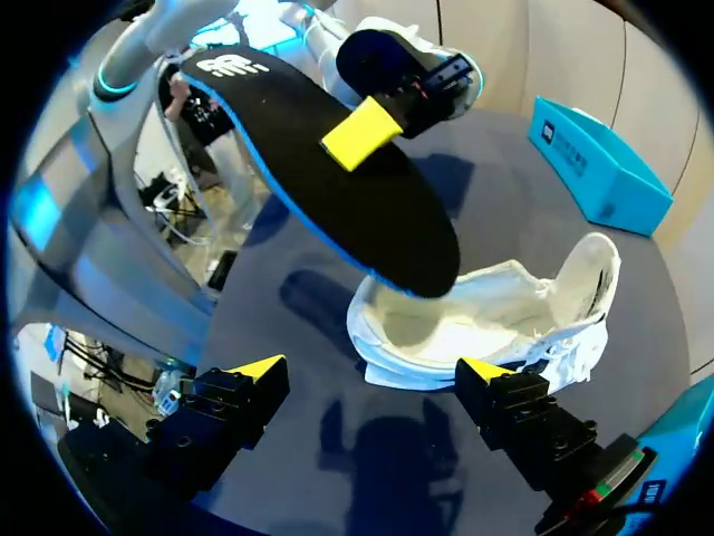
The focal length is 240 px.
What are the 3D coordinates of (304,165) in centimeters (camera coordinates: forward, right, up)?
(9.1, -3.0, 4.7)

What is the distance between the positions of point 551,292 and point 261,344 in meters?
0.31

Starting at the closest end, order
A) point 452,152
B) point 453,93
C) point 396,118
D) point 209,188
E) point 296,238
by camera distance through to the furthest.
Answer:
1. point 396,118
2. point 453,93
3. point 296,238
4. point 452,152
5. point 209,188

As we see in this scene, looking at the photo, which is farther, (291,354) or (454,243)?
(291,354)

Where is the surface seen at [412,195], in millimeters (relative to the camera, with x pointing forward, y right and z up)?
(134, 24, 47)

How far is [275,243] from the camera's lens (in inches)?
13.57

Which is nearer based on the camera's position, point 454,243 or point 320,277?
point 454,243

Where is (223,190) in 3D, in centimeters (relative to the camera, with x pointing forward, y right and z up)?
(196.9, -154.3, 87.5)

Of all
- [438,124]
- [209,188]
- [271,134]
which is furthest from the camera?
[209,188]

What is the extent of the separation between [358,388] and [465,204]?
310 millimetres

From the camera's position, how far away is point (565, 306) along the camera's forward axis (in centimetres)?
13.2

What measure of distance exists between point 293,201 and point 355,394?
20.2 cm

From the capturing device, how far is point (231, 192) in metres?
1.24

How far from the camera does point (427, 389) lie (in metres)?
0.21

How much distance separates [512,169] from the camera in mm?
401

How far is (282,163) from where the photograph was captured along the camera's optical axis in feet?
0.28

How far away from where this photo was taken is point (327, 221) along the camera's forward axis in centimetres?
9.3

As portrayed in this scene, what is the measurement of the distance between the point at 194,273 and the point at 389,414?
1.80 meters

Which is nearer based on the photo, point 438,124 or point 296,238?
point 296,238

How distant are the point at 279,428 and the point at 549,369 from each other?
275 millimetres

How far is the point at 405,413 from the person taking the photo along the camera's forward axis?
20.2 centimetres

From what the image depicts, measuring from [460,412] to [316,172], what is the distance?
0.24 metres

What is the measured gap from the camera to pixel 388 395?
0.21 m
